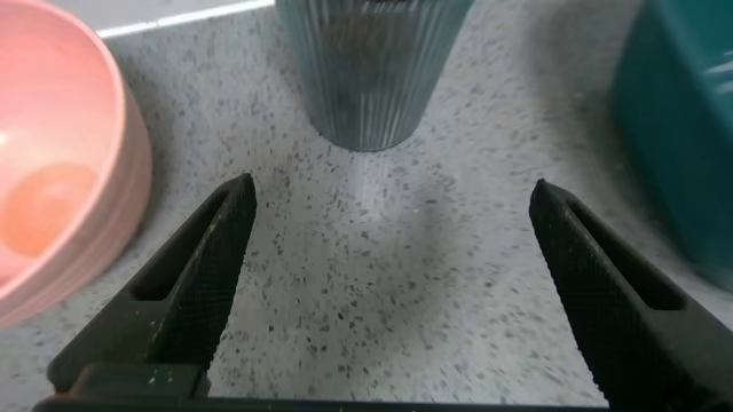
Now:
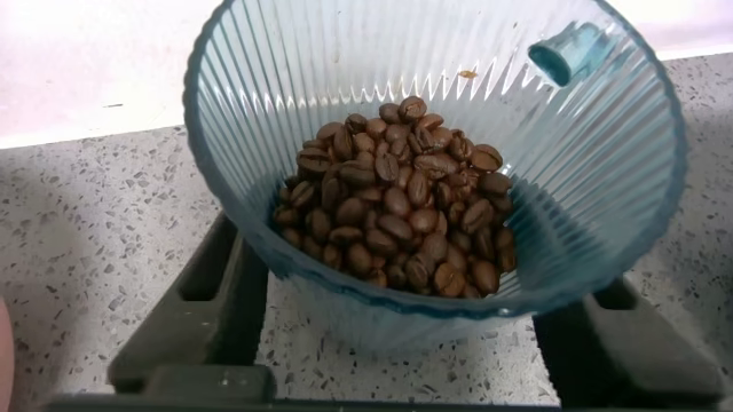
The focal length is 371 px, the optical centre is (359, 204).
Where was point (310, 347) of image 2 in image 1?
[322, 149]
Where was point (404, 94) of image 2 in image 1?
out of view
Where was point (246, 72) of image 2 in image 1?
out of view
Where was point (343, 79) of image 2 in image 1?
out of view
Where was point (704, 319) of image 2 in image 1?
[585, 123]
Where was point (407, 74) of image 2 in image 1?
out of view
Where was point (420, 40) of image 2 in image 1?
out of view
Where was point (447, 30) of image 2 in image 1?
out of view
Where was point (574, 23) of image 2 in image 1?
out of view
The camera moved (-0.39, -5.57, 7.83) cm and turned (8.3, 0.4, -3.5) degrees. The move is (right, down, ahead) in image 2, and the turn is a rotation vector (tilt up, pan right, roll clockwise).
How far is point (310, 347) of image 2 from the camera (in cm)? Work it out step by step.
Match in image 1: (322, 149)
Lens distortion: small
Without the rotation = (322, 149) rotated by (-8.3, -0.4, 3.5) degrees = (322, 201)
Shift in y = 201 - 347 = -146 px
Pixels from centre = 201 - 204 = -3 px
Depth = (focal length × move down - pixels from centre × move ahead) / shift = (371 × (-5.57) - (-3) × 7.83) / (-146) = (-2066.47 - (-23.49)) / (-146) = -2042.98 / (-146) = 14.0 cm
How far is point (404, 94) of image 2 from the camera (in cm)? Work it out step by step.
Match in image 1: out of view, so can't triangulate
Depth by eye ≈ 13.9 cm
